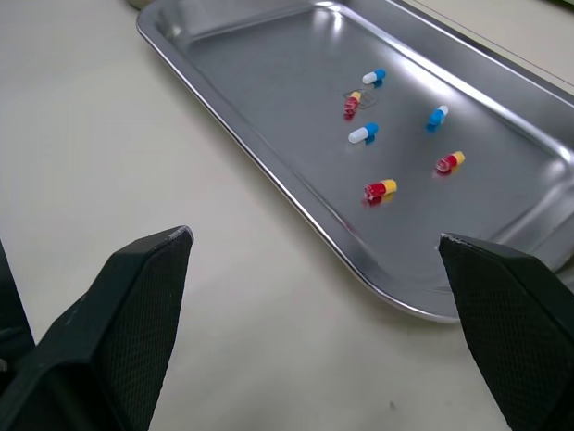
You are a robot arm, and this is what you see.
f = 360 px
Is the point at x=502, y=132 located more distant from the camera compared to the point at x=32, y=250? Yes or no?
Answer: Yes.
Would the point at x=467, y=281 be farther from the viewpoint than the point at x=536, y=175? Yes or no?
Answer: No.
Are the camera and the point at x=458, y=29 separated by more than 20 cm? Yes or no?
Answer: Yes.
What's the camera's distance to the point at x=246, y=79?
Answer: 26.1 cm.
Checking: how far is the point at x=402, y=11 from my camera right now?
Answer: 29.8 cm.
